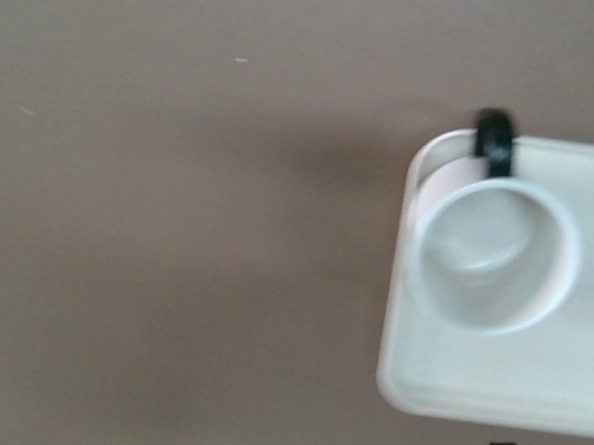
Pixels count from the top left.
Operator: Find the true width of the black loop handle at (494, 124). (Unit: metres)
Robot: Somewhere near 0.021m.
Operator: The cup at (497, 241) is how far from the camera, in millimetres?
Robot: Close to 421mm.
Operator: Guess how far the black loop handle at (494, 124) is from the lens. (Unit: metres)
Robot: The depth is 0.337m.
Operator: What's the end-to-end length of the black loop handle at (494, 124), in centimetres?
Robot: About 4.0cm, I think.
